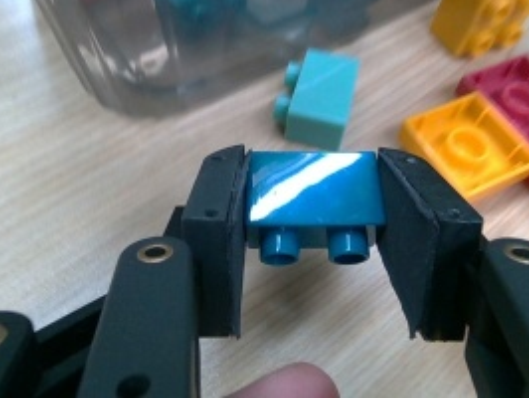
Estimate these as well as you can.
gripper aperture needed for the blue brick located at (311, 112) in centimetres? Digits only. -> 2.0
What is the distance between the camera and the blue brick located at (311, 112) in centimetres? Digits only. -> 13.8
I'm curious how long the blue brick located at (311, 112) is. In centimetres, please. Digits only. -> 3.2
